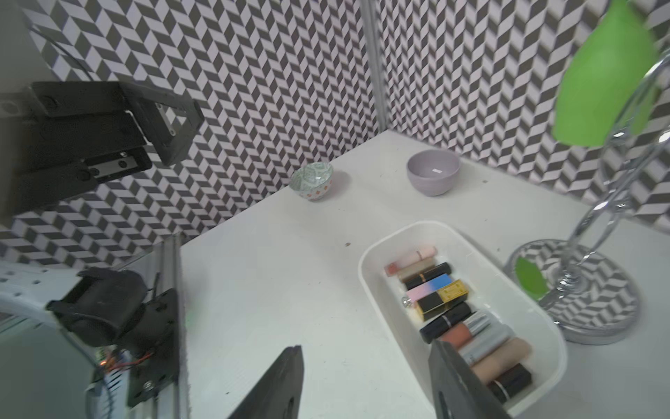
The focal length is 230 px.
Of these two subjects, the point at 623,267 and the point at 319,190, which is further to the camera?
the point at 319,190

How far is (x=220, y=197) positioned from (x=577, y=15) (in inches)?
31.33

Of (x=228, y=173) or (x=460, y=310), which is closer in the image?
(x=460, y=310)

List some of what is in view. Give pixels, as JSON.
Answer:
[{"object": "hanging green wine glass", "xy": [609, 83]}]

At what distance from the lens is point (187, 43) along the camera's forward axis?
481 millimetres

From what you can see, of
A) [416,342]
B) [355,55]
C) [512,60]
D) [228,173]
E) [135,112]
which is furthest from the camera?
[355,55]

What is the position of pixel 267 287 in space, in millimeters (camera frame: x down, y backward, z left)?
(123, -446, 161)

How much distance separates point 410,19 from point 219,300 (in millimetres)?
729

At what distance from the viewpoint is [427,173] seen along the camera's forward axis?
56.7 centimetres

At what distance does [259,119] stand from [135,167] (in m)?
0.46

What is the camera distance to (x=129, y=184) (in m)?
0.53

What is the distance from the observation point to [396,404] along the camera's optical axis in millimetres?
279

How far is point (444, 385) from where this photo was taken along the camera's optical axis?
76 millimetres

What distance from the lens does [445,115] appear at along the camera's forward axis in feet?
2.00

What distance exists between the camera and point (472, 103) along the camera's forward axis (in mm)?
537

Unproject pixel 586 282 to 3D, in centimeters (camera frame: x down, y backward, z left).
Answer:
(7.8, -30.6, -30.7)

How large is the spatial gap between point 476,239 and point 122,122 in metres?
0.49

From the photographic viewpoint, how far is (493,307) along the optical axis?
31.7 cm
